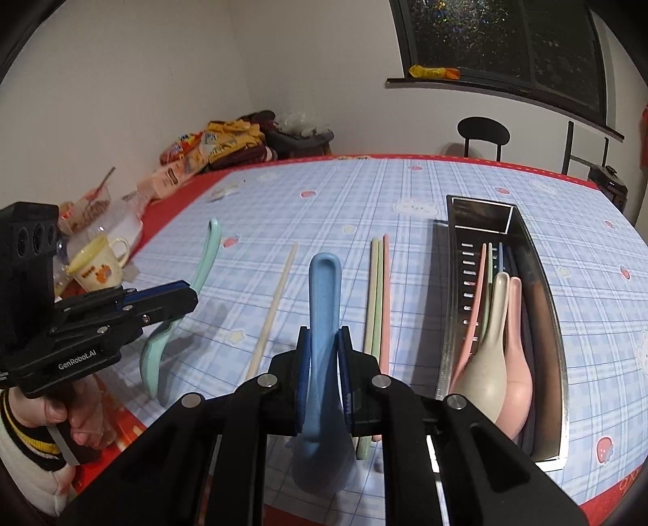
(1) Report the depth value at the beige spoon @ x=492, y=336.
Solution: about 15.5 cm
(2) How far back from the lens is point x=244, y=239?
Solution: about 35.3 cm
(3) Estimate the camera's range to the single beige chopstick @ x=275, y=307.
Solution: about 24.2 cm
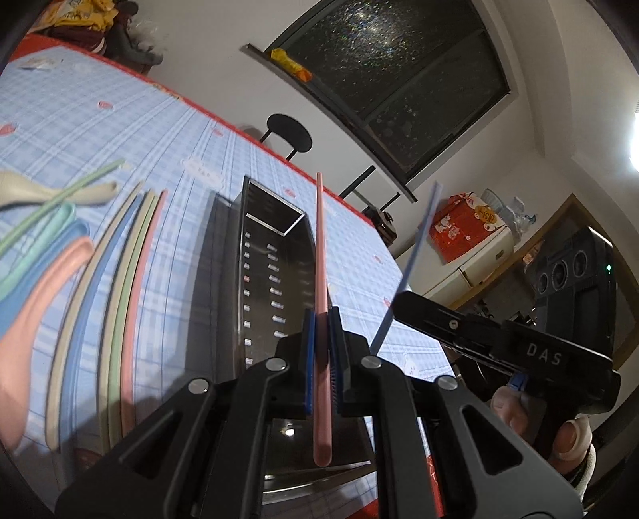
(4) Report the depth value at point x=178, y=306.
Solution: about 14.8 cm
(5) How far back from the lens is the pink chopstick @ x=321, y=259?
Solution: about 15.0 cm
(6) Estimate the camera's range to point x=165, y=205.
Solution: about 19.5 cm
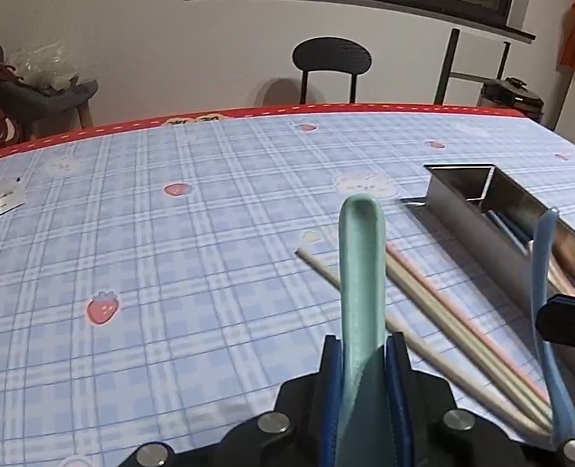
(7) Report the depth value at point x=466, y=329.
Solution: about 23.9 cm
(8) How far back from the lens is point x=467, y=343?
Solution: about 22.8 cm
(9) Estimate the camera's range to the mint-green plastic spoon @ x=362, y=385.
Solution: about 10.7 cm
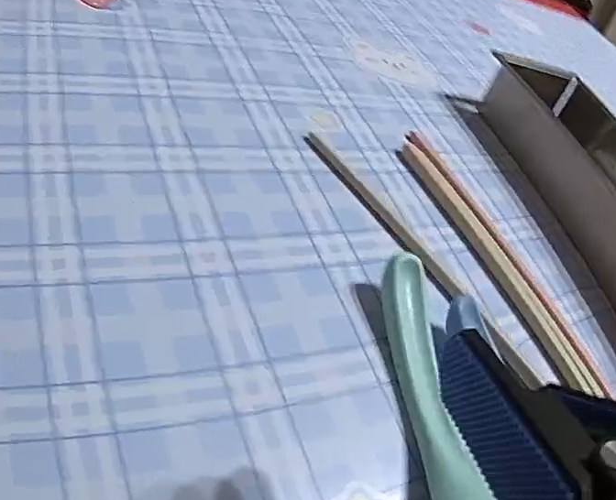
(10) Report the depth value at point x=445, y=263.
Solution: about 23.9 cm
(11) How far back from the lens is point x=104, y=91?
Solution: about 23.1 cm
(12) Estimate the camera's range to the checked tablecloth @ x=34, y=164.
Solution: about 18.9 cm
